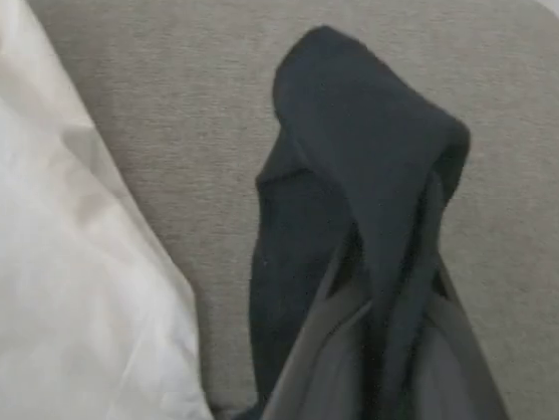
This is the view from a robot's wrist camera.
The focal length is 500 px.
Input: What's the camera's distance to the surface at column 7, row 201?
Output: Roughly 0.251 metres
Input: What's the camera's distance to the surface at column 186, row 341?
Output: Roughly 0.219 metres
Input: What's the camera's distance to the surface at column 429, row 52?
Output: Roughly 0.298 metres
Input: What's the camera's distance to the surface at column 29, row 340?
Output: Roughly 0.223 metres
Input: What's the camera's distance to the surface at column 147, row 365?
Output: Roughly 0.216 metres
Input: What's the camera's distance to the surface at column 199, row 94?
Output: Roughly 0.279 metres
